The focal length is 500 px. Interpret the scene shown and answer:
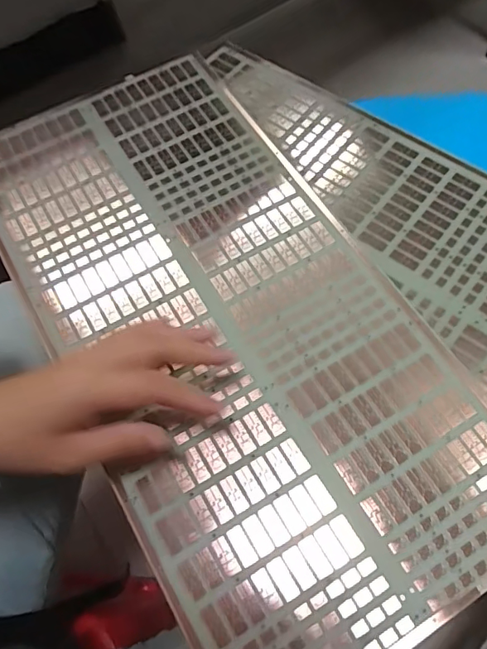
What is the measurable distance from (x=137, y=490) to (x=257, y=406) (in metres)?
0.095

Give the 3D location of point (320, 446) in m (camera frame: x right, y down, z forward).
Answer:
(0.053, 0.083, 0.323)

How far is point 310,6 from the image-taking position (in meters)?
1.046

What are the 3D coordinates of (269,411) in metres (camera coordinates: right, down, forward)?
(0.019, 0.061, 0.338)

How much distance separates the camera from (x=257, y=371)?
1.154ft

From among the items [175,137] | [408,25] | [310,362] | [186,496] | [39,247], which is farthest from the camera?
[408,25]

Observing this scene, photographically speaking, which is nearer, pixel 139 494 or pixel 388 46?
pixel 139 494

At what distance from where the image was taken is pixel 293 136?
17.83 inches

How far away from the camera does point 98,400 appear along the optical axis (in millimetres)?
284

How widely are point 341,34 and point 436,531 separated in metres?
1.085

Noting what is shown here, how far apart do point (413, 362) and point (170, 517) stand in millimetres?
195

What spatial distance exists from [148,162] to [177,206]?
5.5cm

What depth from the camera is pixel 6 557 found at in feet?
1.339

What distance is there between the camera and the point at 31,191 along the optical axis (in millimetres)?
448

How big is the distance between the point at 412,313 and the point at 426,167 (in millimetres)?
141

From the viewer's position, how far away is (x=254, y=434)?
1.088 ft

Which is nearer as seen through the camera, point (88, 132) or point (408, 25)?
point (88, 132)

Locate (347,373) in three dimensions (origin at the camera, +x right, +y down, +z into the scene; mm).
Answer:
(75, 36, 345)

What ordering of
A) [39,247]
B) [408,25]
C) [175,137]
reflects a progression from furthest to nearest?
1. [408,25]
2. [175,137]
3. [39,247]

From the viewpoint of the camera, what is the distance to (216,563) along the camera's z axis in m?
0.295

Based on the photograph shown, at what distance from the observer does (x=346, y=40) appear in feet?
3.582

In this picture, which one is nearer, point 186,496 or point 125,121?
point 186,496

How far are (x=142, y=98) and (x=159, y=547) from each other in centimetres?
39.9
